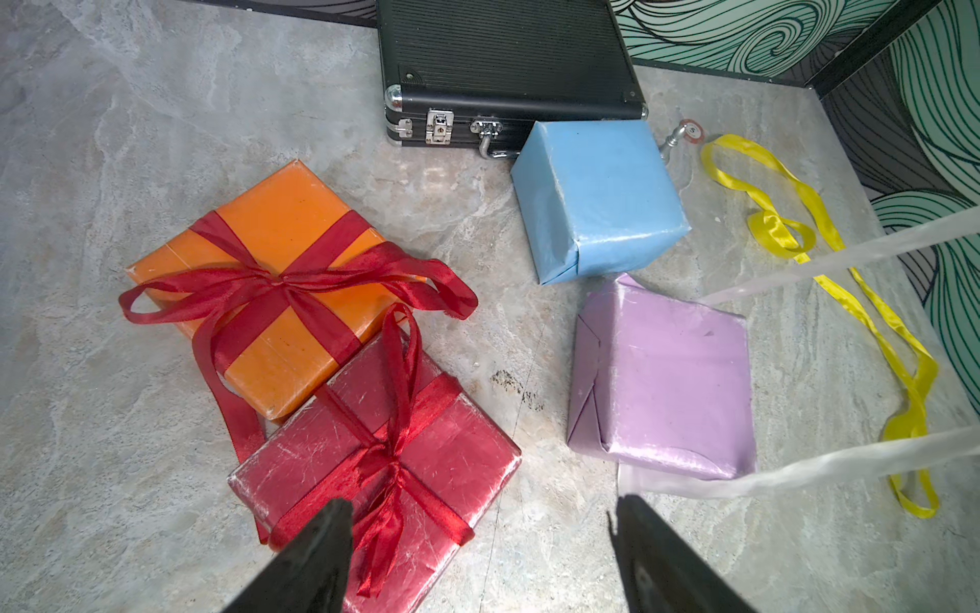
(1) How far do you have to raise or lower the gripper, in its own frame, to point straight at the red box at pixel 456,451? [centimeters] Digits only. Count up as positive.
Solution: -9.3
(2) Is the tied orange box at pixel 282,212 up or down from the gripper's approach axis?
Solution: up
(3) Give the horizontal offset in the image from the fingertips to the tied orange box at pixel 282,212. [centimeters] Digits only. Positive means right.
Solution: -14.7
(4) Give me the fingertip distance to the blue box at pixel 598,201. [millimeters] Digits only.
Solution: 287
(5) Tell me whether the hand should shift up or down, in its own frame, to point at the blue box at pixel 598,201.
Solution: up
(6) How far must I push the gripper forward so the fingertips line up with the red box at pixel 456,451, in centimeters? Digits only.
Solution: 10.4
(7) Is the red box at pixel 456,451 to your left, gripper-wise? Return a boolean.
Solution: True
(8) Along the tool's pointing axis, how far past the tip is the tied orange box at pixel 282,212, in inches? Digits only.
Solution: 7.6
